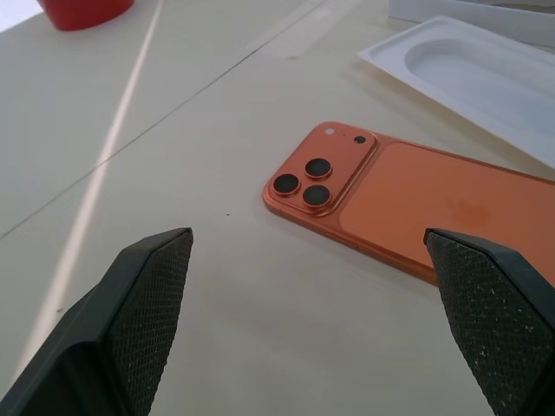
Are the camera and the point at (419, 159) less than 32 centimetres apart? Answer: yes
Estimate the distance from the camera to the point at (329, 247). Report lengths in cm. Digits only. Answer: 18.3
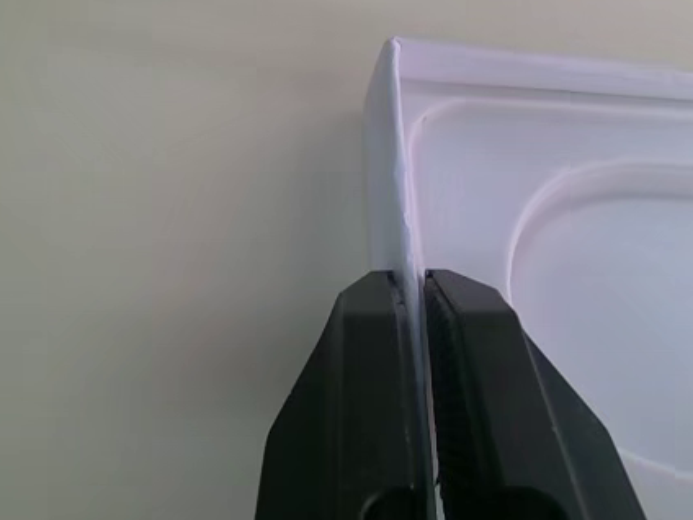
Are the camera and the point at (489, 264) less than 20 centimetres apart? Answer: yes
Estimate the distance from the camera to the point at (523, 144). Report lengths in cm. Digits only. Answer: 11.5
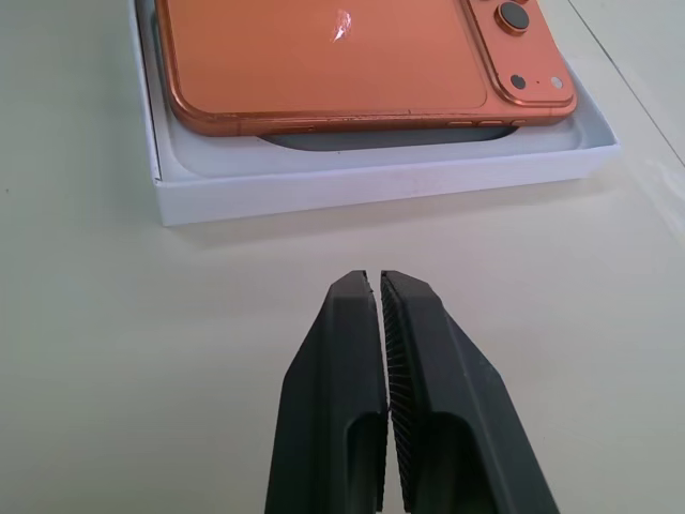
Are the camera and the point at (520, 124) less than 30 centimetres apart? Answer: yes
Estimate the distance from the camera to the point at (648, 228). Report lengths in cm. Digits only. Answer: 19.5
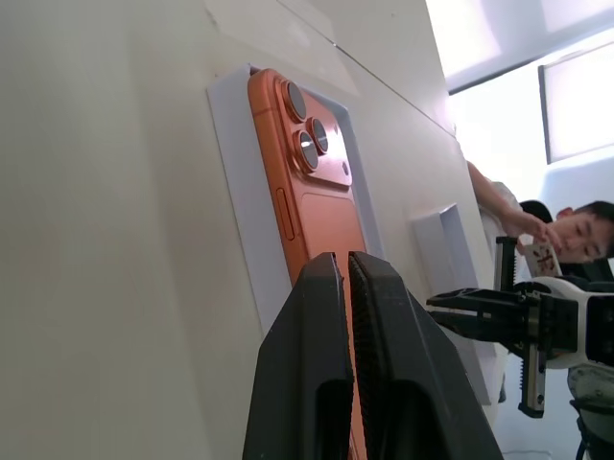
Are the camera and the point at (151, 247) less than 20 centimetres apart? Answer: yes
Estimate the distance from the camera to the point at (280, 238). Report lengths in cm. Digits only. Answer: 15.2
